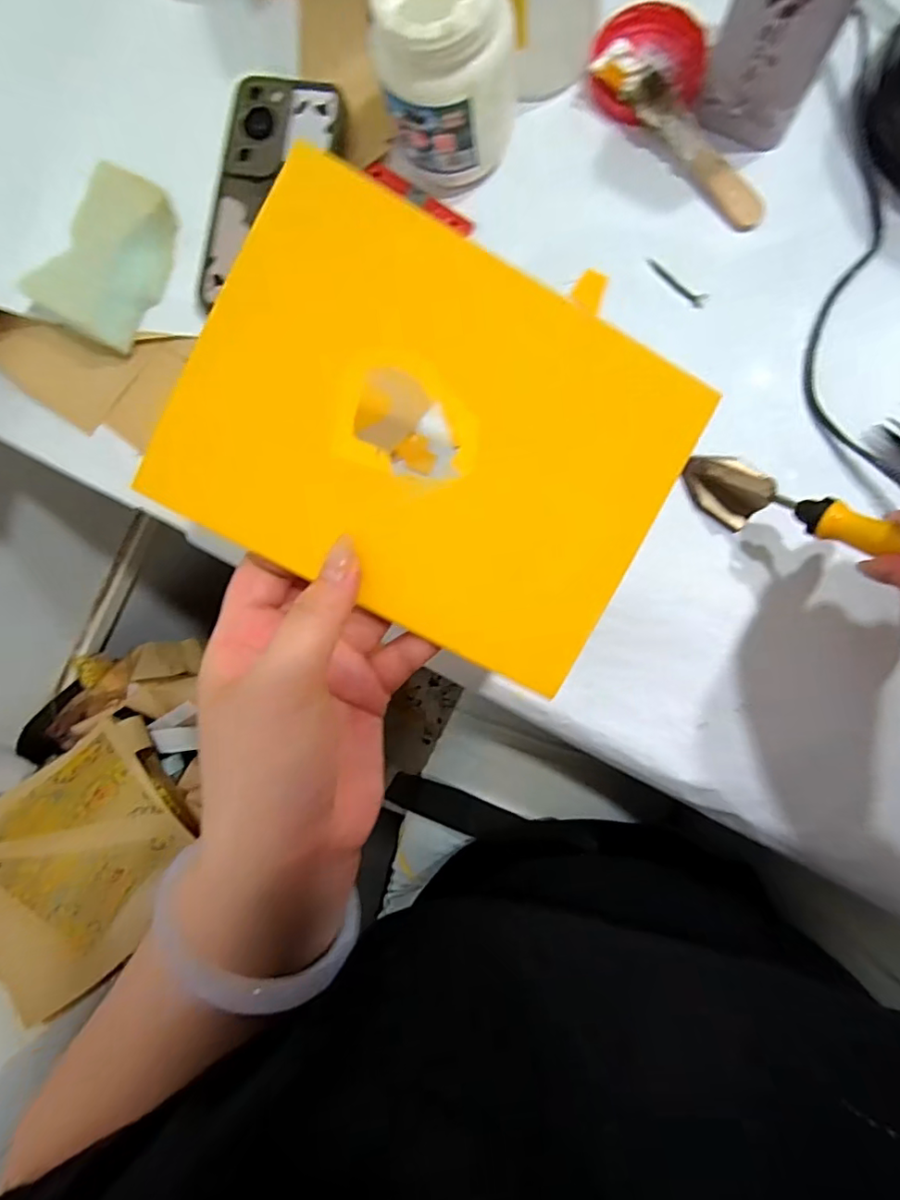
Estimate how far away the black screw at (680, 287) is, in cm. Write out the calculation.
Opposite edges: (647, 264), (705, 304)
Actual span ≈ 4.3 cm
Span in the image = √((705 - 647)² + (304 - 264)²) = 70 px
Focal length ≈ 560 px
Distance = focal length × actual span / span in the image = 560 × 4.3 / 70 = 34.4 cm
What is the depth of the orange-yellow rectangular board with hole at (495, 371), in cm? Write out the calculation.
Opposite edges: (213, 309), (643, 545)
Actual span ≈ 19.9 cm
Span in the image = √((643 - 213)² + (545 - 309)²) = 491 px
Distance = focal length × actual span / span in the image = 560 × 19.9 / 491 = 22.7 cm
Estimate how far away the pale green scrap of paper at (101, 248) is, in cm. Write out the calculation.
Opposite edges: (156, 185), (66, 329)
Actual span ≈ 11.2 cm
Span in the image = √((156 - 66)² + (329 - 185)²) = 170 px
Distance = focal length × actual span / span in the image = 560 × 11.2 / 170 = 36.9 cm
